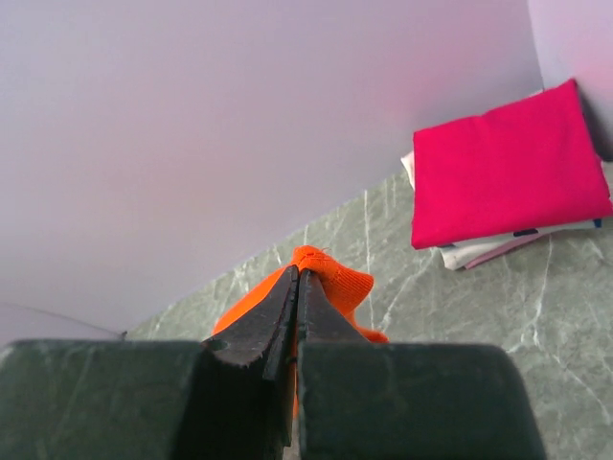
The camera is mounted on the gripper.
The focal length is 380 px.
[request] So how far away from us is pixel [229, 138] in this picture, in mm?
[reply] 626 mm
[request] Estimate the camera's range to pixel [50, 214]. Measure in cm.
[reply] 68.9 cm
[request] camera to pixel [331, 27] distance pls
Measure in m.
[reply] 0.513 m
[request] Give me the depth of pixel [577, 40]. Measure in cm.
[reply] 46.0 cm
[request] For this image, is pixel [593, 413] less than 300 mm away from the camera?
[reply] no
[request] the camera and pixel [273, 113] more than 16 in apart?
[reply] yes
